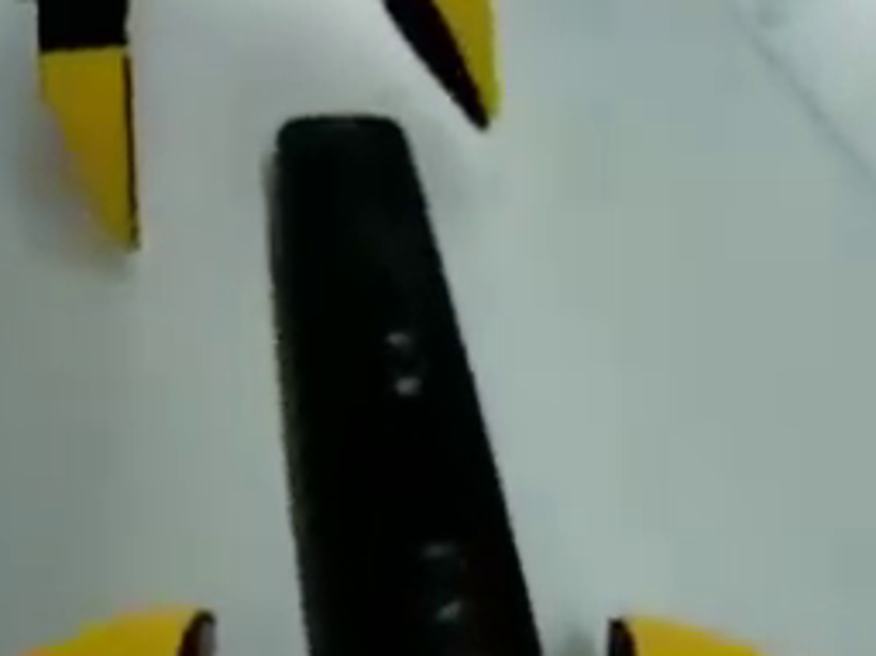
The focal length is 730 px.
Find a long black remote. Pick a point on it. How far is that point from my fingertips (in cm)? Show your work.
Where the fingertips would meet: at (460, 559), depth ~ 12.8 cm
Long black remote: at (407, 551), depth ~ 12.9 cm
Ahead = object depth - fingertip depth = 12.9 - 12.8 = 0.1 cm
Right of the fingertips ~ -1.0 cm
Down from the fingertips ~ -0.1 cm
Straight-line distance = sqrt(ahead**2 + right**2 + down**2) = sqrt(0.1**2 + (-1.0)**2 + (-0.1)**2) = 1.0 cm
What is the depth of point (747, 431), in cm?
16.6
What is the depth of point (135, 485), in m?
0.14
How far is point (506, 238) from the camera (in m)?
0.20
